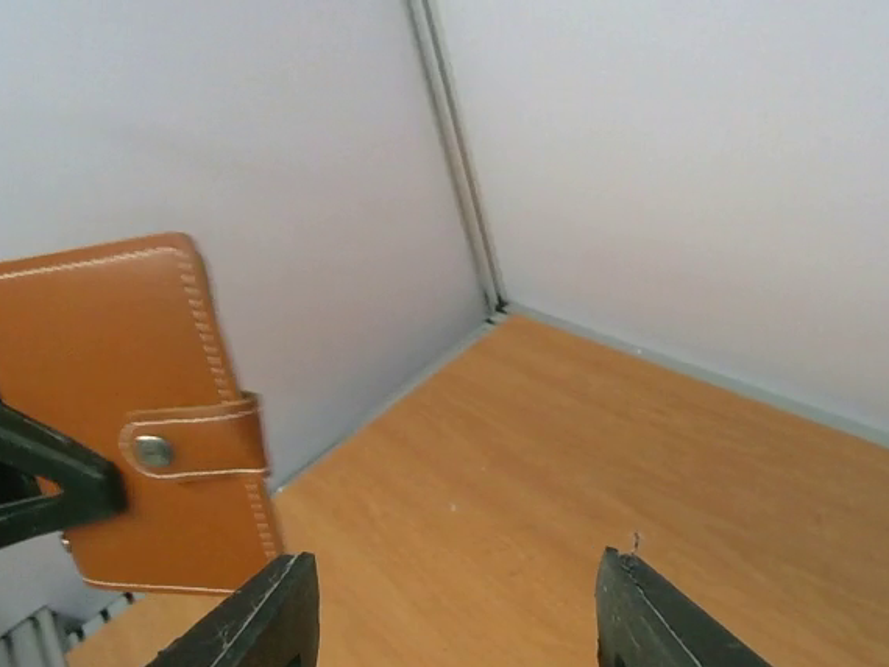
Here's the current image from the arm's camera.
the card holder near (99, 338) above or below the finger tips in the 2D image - Above
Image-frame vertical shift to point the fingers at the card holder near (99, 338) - Up
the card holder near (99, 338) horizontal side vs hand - Left
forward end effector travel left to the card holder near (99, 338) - 7cm
